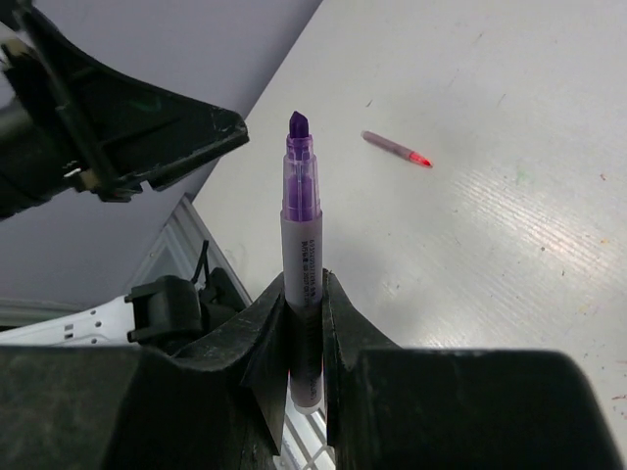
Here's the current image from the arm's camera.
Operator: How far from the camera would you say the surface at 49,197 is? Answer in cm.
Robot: 23 centimetres, roughly.
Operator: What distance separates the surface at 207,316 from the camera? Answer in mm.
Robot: Maybe 478 millimetres.
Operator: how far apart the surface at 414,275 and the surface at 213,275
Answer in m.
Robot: 0.33 metres or so.
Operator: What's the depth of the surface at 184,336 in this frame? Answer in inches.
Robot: 17 inches, roughly.
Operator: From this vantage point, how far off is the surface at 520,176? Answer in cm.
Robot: Its depth is about 36 centimetres.
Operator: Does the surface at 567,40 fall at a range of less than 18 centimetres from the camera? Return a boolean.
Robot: false
